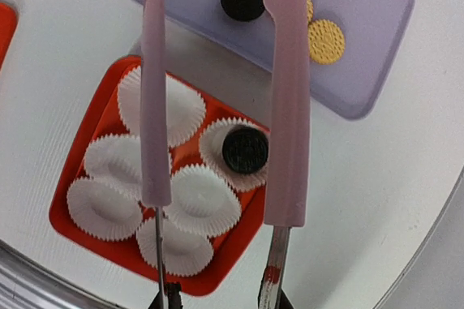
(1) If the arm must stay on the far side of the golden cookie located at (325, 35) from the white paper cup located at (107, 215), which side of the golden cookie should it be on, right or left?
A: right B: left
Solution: A: right
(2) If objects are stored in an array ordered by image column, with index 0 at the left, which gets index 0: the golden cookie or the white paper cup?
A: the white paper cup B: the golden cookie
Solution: A: the white paper cup
